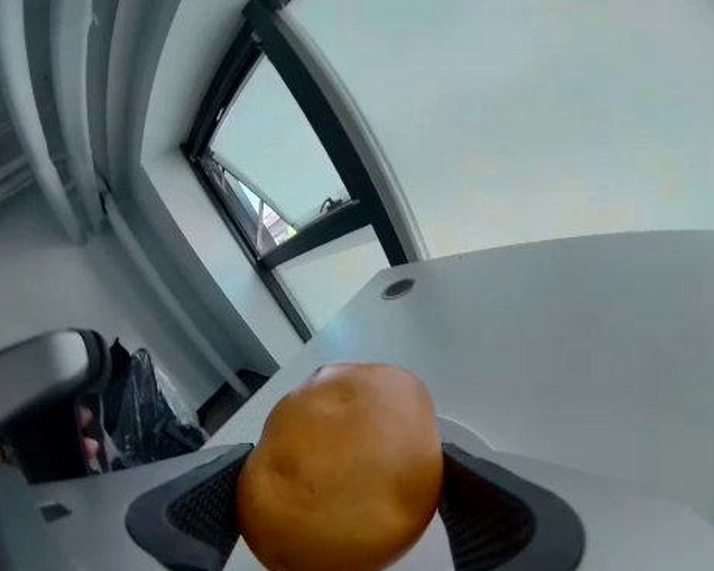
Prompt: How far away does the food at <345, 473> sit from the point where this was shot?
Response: It's about 2.4 in away.

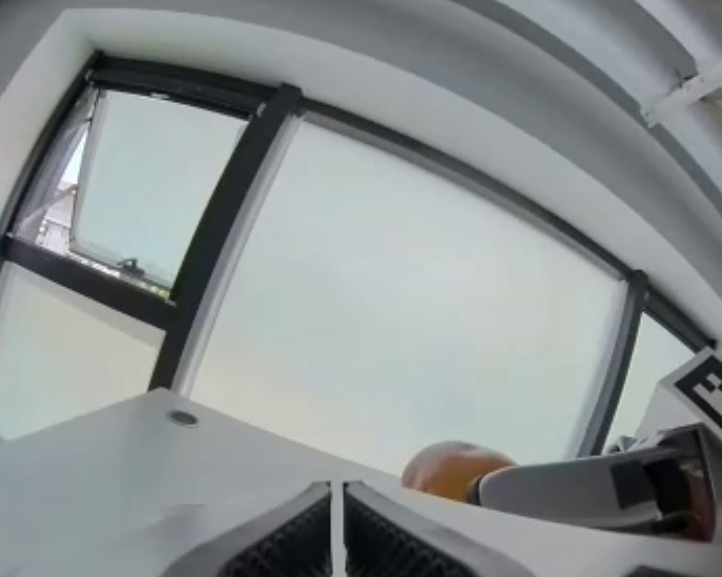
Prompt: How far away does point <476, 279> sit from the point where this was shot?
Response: It's about 45.5 in away.

